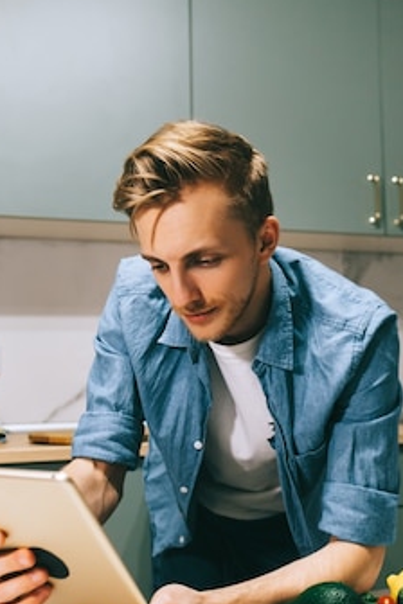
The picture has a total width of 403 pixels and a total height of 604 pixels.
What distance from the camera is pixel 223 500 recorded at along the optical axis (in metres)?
1.50

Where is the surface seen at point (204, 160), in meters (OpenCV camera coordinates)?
(0.00, -0.21, 1.15)

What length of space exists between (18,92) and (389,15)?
50.1 inches

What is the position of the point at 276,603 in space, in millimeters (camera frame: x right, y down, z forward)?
(94, 379, 967)

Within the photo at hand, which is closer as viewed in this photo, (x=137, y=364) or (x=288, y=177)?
(x=137, y=364)

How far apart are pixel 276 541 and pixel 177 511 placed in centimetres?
20

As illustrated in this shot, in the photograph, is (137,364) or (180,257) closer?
(180,257)

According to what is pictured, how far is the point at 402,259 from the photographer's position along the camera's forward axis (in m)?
2.96

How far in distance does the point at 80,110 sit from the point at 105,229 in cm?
36

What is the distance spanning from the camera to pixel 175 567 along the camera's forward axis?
1494 millimetres

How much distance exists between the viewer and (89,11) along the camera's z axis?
91.8 inches

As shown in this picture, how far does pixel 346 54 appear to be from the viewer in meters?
2.57

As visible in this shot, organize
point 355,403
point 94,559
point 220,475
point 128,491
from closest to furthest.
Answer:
point 94,559 → point 355,403 → point 220,475 → point 128,491

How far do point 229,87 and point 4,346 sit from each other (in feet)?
3.54

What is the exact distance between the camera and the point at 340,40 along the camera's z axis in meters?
2.57

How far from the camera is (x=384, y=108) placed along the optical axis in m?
2.60

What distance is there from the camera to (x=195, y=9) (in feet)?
7.95

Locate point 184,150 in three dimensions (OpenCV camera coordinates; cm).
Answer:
(-2, -22, 114)

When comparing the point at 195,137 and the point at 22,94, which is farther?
the point at 22,94

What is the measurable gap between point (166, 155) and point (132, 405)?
1.57ft

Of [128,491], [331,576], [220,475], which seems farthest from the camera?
[128,491]

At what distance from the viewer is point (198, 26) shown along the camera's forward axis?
243 centimetres

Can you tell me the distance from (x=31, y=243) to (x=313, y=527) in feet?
4.96
